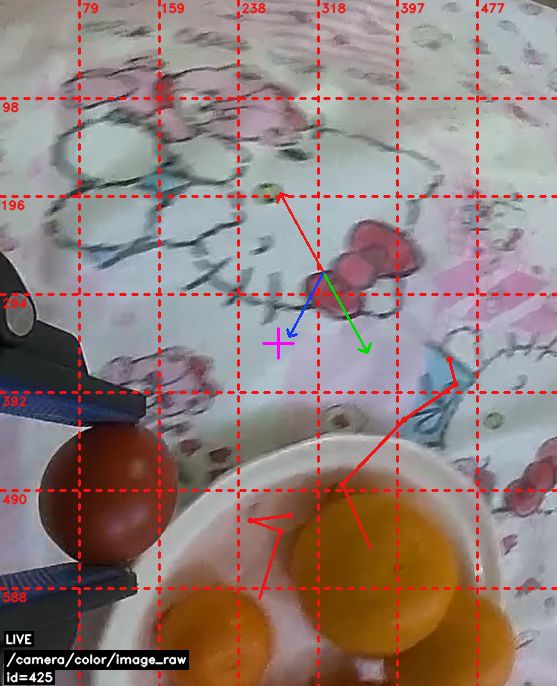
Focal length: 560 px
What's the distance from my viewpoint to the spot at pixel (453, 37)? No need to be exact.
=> roughly 255 mm
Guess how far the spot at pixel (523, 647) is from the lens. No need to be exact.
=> roughly 261 mm
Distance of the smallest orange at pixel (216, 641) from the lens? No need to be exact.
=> roughly 171 mm
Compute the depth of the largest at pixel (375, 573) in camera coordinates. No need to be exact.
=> roughly 180 mm
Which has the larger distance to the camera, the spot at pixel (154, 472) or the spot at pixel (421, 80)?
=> the spot at pixel (421, 80)
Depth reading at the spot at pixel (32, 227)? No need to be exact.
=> roughly 165 mm
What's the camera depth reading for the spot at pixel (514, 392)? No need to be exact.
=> roughly 258 mm
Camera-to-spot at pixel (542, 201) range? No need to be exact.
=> roughly 234 mm
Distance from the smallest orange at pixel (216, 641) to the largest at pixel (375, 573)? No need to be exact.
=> roughly 61 mm
